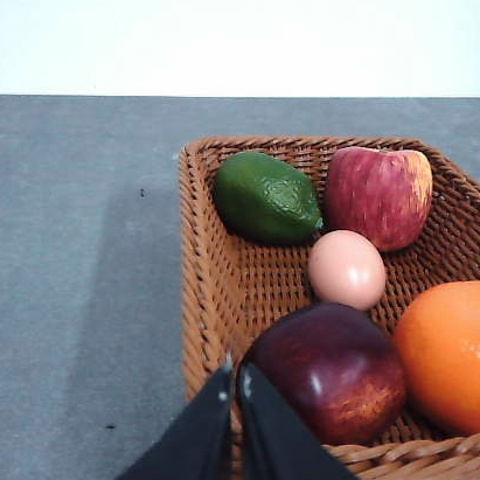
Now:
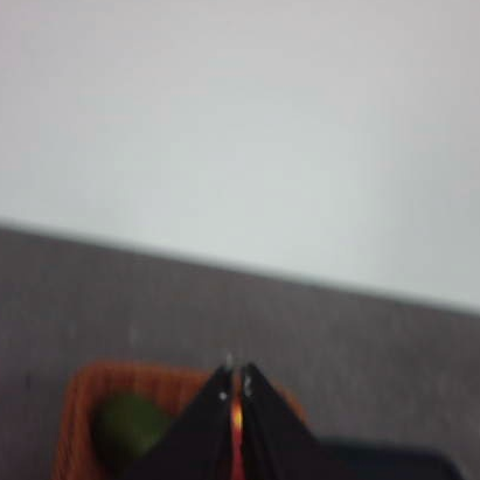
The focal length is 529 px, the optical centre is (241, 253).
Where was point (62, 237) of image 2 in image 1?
[147, 98]
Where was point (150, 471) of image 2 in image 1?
on the gripper
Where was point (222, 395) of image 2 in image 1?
on the gripper
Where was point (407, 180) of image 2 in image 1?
out of view
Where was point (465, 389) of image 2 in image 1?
out of view
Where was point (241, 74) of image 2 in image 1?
out of view
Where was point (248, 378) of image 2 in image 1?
on the gripper
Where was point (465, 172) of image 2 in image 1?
out of view
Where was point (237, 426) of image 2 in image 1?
on the gripper
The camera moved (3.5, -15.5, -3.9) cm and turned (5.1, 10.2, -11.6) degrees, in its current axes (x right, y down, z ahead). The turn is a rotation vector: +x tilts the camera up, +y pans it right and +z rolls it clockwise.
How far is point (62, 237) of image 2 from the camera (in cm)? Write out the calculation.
In image 1: (147, 98)
Lens distortion: small
With the camera's turn undone = (147, 98) rotated by (-5.1, -10.2, 11.6) degrees = (80, 117)
Shift in y = 117 - 237 = -120 px
Pixels from centre = 117 - 253 = -136 px
Depth = (focal length × move down - pixels from centre × move ahead) / shift = (529 × (-15.5) - (-136) × (-3.9)) / (-120) = (-8199.5 - 530.4) / (-120) = -8729.9 / (-120) = 72.7 cm
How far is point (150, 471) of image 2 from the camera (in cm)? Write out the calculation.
In image 1: it moves with the camera, so can't triangulate
Depth by eye ≈ 8.1 cm
